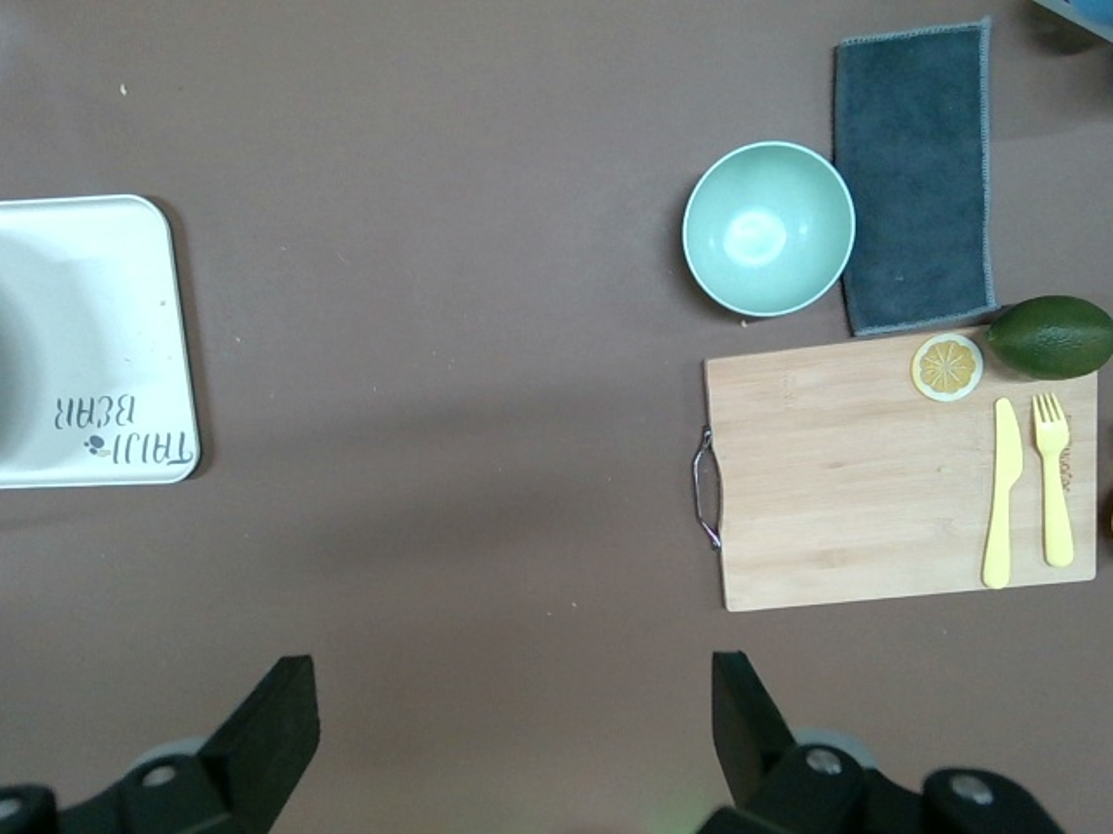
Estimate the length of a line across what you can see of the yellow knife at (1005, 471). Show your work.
Actual size ≈ 16.7 cm
Opposite edges: (997, 588), (1011, 403)
Size in pixels = sqrt((1011 - 997)^2 + (588 - 403)^2) = 186 px
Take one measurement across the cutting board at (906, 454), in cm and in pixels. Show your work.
Actual size ≈ 23.6 cm
Opposite edges: (897, 337), (919, 595)
Size in pixels = sqrt((919 - 897)^2 + (595 - 337)^2) = 259 px
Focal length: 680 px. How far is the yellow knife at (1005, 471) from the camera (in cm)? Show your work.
Distance from the camera = focal length * actual size / size in pixels = 680 * 16.7 / 186 = 61.1 cm
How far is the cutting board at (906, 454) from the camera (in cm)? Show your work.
Distance from the camera = focal length * actual size / size in pixels = 680 * 23.6 / 259 = 62.0 cm
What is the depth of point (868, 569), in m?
0.606
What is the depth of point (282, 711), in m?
0.131
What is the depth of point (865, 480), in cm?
59.3
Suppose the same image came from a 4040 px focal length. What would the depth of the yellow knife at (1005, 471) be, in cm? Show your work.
Distance from the camera = focal length * actual size / size in pixels = 4040 * 16.7 / 186 = 362.7 cm
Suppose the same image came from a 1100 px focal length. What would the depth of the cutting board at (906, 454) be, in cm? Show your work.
Distance from the camera = focal length * actual size / size in pixels = 1100 * 23.6 / 259 = 100.2 cm
